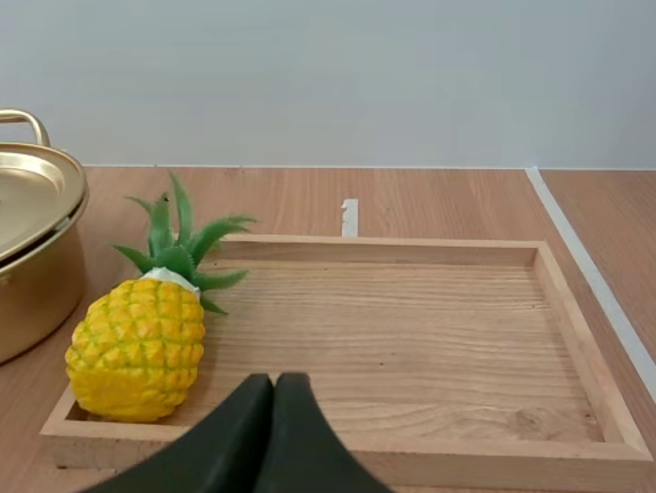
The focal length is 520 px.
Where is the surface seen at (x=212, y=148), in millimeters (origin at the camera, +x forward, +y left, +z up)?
(480, 107, 90)

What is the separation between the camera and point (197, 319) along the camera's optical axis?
0.245 metres

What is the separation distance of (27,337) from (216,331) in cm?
10.6

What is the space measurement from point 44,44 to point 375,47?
27.3 centimetres

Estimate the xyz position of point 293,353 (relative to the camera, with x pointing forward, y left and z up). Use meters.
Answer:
(0.280, 0.019, -0.058)

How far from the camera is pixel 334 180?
0.463m

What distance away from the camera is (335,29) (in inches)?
16.09

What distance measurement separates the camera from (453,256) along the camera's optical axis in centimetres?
33.9

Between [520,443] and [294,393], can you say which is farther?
[520,443]

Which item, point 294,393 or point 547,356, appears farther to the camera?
point 547,356

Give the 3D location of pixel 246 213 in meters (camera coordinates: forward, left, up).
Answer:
(0.420, 0.066, 0.026)

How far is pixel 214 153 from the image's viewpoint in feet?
1.589

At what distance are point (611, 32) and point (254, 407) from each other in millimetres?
430

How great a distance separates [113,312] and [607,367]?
9.27 inches

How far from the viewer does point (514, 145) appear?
1.514 ft

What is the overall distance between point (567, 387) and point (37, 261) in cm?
28.1

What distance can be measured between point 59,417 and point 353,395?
13.6 cm

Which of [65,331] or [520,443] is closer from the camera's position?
[520,443]

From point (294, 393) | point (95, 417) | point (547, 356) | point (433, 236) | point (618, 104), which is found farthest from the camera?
point (618, 104)

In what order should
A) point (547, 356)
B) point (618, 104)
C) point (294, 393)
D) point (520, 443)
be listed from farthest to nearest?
point (618, 104)
point (547, 356)
point (520, 443)
point (294, 393)

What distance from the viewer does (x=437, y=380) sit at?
263 mm

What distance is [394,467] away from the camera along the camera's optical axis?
21.8 centimetres

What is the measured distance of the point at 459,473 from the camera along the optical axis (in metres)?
0.218
